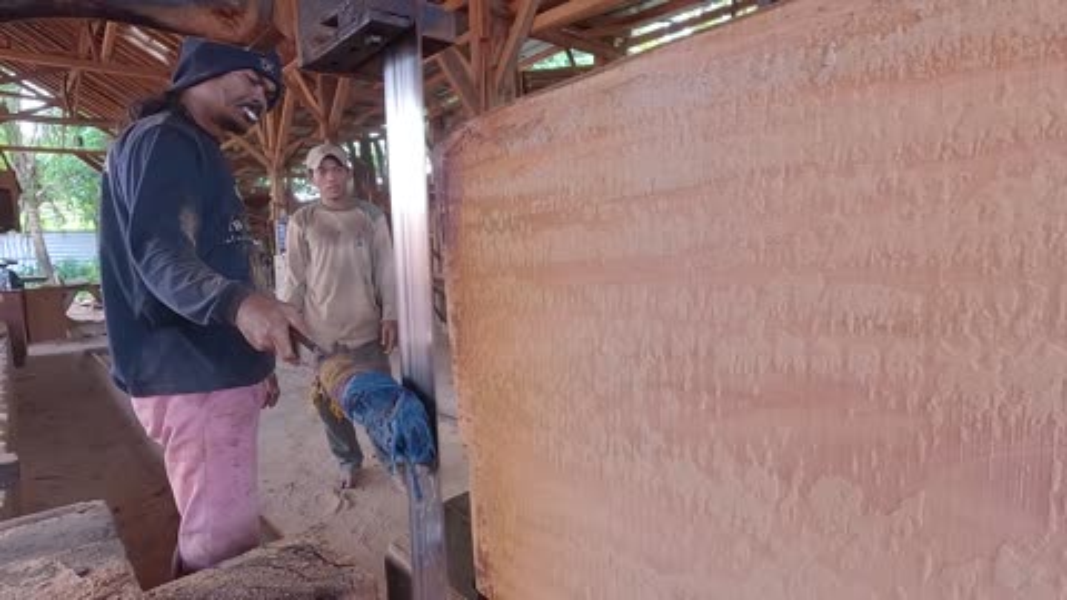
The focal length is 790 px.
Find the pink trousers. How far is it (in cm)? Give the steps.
Position in the image: (210, 467)
Endpoints: (201, 394), (221, 561)
Size in the image = sqrt((221 - 201)**2 + (561 - 394)**2) = 168 px
True size ~ 42.4 cm
Depth = focal length * true size / size in the image = 790 * 42.4 / 168 = 199.4 cm
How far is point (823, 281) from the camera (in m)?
0.752
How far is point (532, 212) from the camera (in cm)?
97.6
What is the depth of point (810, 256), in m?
0.757
